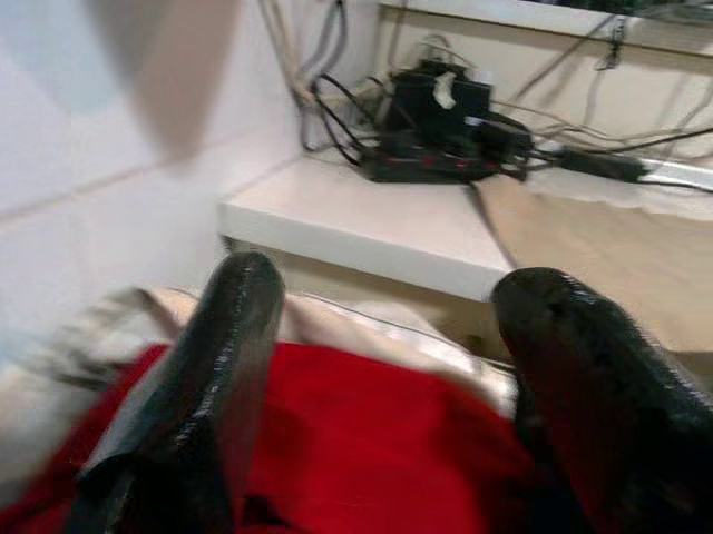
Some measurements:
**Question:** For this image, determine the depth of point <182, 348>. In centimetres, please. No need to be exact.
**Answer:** 7 cm

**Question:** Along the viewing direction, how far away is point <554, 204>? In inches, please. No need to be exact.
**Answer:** 23 in

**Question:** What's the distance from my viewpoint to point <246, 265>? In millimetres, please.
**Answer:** 89 mm

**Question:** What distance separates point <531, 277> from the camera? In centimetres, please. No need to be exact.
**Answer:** 9 cm

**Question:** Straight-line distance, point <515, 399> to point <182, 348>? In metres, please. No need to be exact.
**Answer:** 0.16 m

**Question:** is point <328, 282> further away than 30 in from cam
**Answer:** no

